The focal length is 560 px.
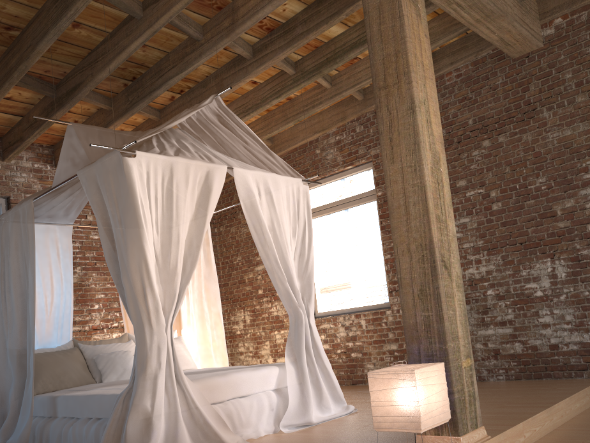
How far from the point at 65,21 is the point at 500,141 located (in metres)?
4.03

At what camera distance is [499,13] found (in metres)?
4.69

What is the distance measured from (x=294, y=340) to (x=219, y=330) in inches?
59.2

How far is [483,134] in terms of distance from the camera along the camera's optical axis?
19.2 ft

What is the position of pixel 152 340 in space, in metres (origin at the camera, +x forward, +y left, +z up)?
(3.71, 0.93, -0.78)

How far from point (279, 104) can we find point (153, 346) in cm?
406

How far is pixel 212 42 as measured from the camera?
16.8ft

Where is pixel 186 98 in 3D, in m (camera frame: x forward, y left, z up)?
(6.38, 1.18, 1.33)

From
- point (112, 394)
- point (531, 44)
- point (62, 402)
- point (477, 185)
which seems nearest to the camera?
point (112, 394)

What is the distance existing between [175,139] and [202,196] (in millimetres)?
779

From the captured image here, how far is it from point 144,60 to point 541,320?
4.57 metres

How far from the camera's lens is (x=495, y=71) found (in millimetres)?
5799

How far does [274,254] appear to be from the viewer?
4.63 m

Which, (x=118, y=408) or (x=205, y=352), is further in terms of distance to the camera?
(x=205, y=352)

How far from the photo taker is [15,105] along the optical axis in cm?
617

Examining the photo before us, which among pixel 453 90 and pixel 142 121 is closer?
pixel 453 90

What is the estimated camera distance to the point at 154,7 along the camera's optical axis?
15.4ft

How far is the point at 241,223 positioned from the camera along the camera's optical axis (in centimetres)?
843

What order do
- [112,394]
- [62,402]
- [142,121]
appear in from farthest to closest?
[142,121] > [62,402] > [112,394]

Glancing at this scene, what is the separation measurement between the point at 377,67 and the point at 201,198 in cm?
159

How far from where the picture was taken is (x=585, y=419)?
4.01 m

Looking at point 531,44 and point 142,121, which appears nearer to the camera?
point 531,44

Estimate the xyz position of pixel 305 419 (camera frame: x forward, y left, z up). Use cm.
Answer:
(429, -8, -154)
